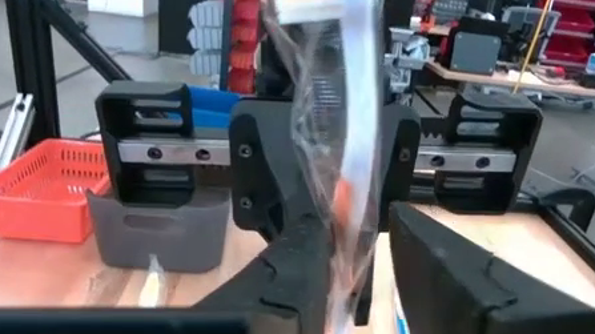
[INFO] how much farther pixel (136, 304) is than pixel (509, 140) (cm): 21.4
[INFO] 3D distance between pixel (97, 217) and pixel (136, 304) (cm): 8.9
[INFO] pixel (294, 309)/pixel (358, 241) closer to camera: pixel (294, 309)
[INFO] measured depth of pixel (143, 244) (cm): 43.2
